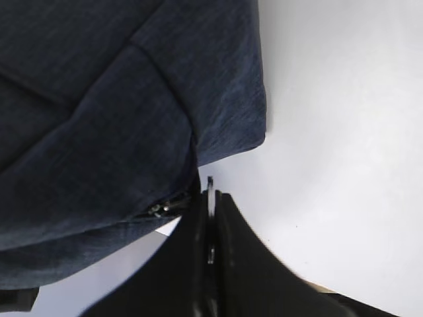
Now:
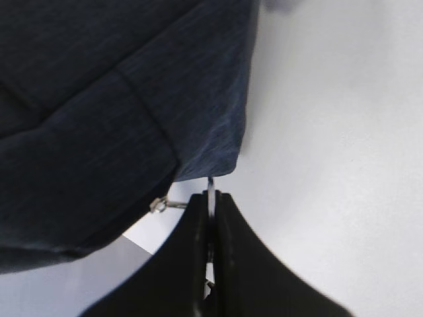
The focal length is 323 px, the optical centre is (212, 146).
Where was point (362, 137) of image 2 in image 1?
[372, 71]
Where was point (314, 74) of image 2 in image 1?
[312, 16]
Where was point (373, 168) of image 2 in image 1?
[389, 103]
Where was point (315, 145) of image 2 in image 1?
[325, 93]
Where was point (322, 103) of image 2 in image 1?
[325, 45]
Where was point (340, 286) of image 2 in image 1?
[375, 238]
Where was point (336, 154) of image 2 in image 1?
[348, 98]
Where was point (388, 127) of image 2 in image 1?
[398, 54]
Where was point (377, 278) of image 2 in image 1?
[411, 220]
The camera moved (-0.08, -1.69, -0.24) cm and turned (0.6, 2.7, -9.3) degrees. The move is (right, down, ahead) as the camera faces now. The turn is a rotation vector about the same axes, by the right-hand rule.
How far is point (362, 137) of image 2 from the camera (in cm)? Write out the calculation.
Same point in image 1: (372, 71)
Lens distortion: small
With the camera's turn undone = (372, 71) rotated by (-0.6, -2.7, 9.3) degrees = (363, 101)
Shift in y = 101 − 137 = -36 px
Pixels from centre = 101 − 146 = -45 px
Depth = (focal length × move down − pixels from centre × move ahead) / shift = (323 × (-1.69) − (-45) × (-0.24)) / (-36) = (-545.87 − 10.8) / (-36) = -556.67 / (-36) = 15.5 cm
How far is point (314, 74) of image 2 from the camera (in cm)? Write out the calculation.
Same point in image 1: (312, 16)
Lens distortion: small
With the camera's turn undone = (312, 16) rotated by (-0.6, -2.7, 9.3) degrees = (314, 38)
Shift in y = 38 − 74 = -36 px
Pixels from centre = 38 − 146 = -108 px
Depth = (focal length × move down − pixels from centre × move ahead) / shift = (323 × (-1.69) − (-108) × (-0.24)) / (-36) = (-545.87 − 25.92) / (-36) = -571.79 / (-36) = 15.9 cm
